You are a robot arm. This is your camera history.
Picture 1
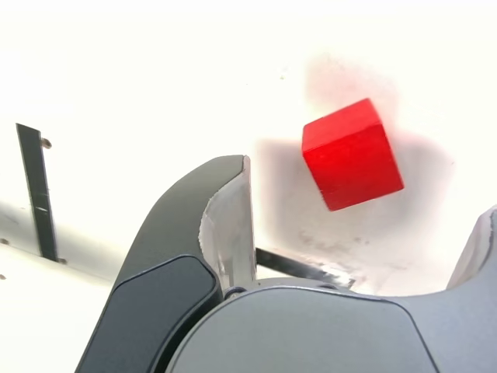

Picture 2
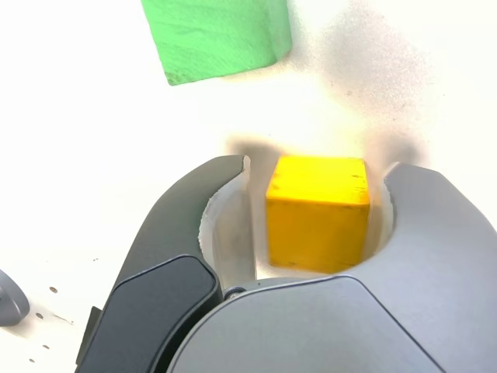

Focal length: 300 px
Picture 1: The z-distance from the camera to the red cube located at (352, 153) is 6 inches.
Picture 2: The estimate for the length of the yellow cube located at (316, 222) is 2 inches.
